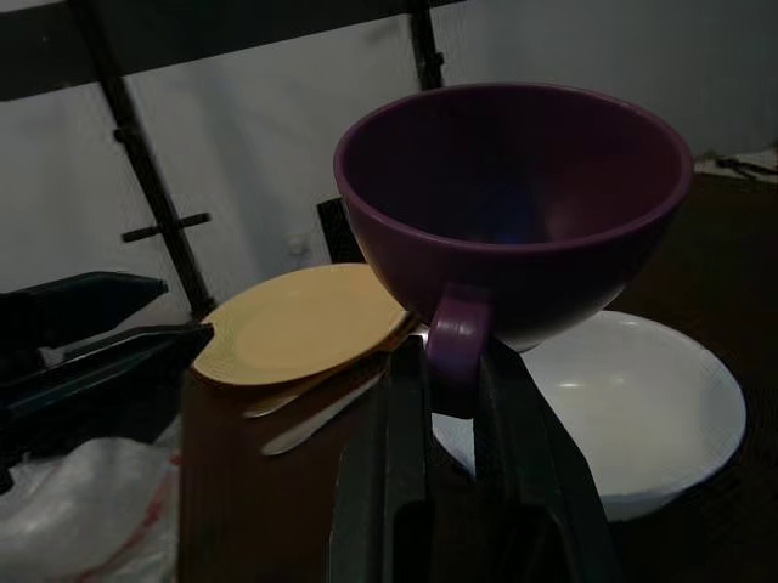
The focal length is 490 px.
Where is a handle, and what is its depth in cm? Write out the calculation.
Location: (460, 324)
Endpoints: (445, 388), (469, 288)
Size in the image = sqrt((469 - 445)^2 + (388 - 288)^2) = 103 px
Physical size ≈ 2.1 cm
Distance from the camera = focal length * physical size / size in the image = 490 * 2.1 / 103 = 10.0 cm
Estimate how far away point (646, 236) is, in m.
0.099
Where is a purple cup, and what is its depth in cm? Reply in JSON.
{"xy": [508, 205], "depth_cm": 17.2}
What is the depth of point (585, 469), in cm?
7.3
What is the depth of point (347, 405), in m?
0.367
